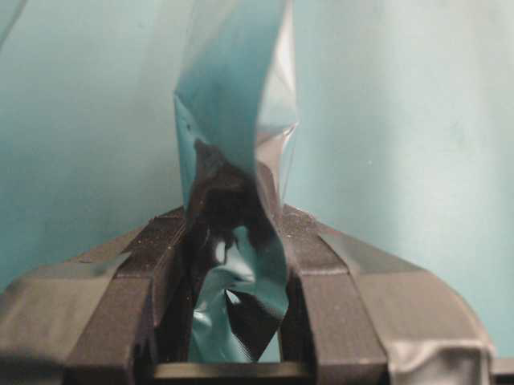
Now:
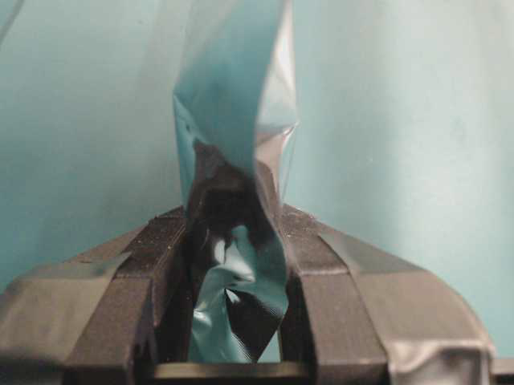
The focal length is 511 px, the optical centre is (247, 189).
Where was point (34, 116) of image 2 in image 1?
[35, 117]
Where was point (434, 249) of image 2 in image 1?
[434, 251]
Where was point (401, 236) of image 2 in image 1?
[401, 237]
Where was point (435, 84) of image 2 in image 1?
[434, 86]
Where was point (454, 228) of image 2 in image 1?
[453, 230]
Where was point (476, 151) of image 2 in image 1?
[475, 153]
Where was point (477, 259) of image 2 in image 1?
[476, 260]
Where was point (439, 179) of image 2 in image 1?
[438, 180]
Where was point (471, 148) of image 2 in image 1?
[470, 150]
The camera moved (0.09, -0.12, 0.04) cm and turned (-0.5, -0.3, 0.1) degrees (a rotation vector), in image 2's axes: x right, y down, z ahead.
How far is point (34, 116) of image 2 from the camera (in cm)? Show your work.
Same point in image 1: (35, 117)
Lens distortion: small
Corrected for the turn = (35, 117) rotated by (0.5, 0.3, -0.1) degrees = (38, 113)
Disparity in x = 38 - 34 = 4 px, too small to triangulate
Depth ~ 19.3 cm
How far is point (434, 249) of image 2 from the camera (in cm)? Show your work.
Same point in image 1: (434, 251)
Lens distortion: small
Corrected for the turn = (434, 251) rotated by (0.5, 0.3, -0.1) degrees = (437, 246)
Disparity in x = 437 - 434 = 3 px, too small to triangulate
Depth ~ 18.1 cm
